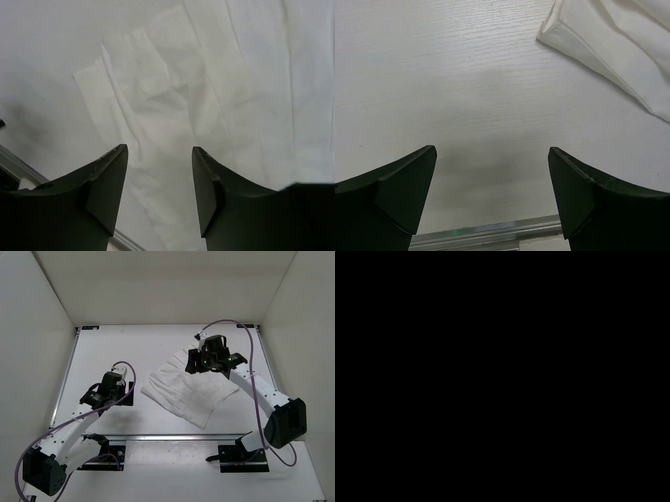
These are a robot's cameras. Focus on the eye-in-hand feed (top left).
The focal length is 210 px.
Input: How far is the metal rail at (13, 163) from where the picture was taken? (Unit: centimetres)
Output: 46.5cm
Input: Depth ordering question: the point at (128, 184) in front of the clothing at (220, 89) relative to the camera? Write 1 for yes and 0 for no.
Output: 0
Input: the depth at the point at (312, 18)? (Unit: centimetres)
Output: 25.8cm
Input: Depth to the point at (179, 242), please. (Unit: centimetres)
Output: 34.6cm
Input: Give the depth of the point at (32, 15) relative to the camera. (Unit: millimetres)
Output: 410mm
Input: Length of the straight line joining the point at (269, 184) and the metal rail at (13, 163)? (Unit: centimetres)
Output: 53.0cm
